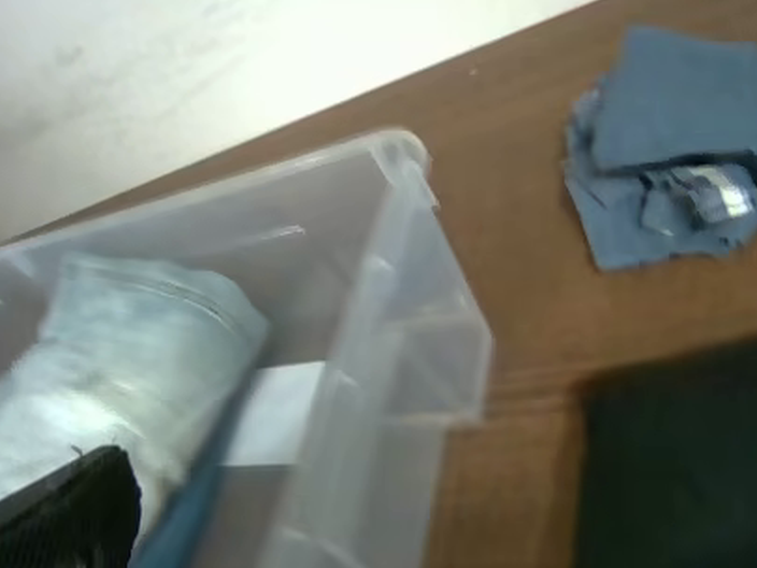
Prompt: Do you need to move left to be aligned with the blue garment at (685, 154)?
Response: No

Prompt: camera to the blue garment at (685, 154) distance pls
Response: Around 12.5 inches

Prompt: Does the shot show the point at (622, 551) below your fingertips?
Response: Yes

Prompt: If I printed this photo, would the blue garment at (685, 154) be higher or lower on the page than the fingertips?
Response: Higher

